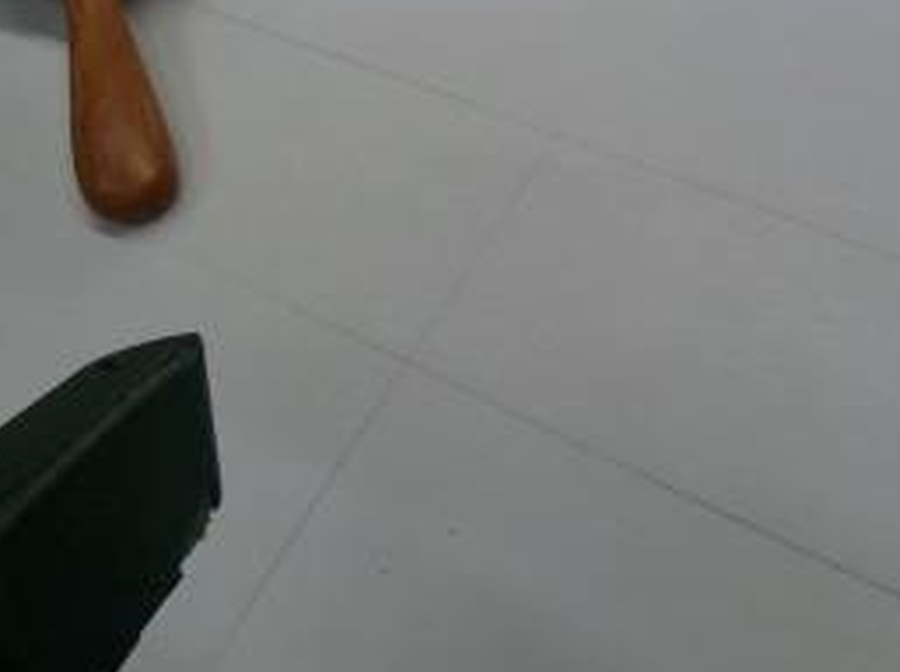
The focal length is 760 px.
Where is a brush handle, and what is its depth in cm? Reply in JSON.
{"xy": [117, 127], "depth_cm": 23.3}
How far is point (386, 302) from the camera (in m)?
0.221
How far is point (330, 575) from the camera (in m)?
0.185
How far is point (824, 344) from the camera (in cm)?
20.9
